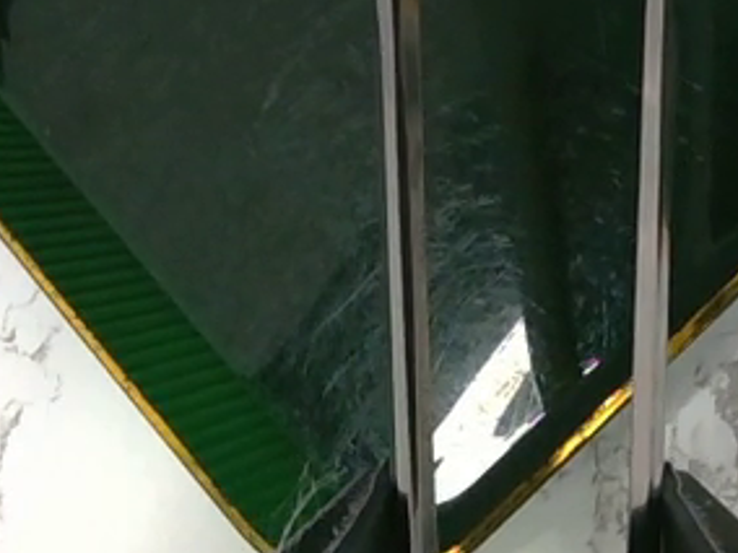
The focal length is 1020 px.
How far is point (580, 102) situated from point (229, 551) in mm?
112

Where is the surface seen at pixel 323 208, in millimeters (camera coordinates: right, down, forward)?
(-8, -13, 206)

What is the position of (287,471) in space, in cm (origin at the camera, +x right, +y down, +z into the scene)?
(-1.5, 3.7, 19.4)

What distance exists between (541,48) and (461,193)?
0.102 feet

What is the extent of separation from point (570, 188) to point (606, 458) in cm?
5.0

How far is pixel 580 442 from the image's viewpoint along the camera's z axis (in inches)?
6.21

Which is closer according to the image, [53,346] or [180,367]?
[180,367]

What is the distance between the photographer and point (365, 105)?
0.205 m

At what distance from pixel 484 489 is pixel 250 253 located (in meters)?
0.069

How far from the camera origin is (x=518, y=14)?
19.5cm

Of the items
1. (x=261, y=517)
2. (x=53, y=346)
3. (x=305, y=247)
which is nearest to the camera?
(x=261, y=517)

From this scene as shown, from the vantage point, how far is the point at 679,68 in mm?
181

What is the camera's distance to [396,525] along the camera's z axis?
5.10 inches

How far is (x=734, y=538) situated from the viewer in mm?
108

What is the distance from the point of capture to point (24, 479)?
228mm

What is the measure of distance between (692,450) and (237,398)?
3.46 inches

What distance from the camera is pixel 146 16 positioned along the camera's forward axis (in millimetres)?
227

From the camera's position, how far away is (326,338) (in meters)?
0.202

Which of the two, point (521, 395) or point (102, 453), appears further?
point (102, 453)

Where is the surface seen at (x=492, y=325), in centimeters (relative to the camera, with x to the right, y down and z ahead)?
(2.3, 0.9, 18.9)

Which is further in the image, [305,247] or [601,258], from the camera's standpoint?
[305,247]

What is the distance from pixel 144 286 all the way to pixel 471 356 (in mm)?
69

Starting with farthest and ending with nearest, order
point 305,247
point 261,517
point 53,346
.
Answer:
point 53,346
point 305,247
point 261,517
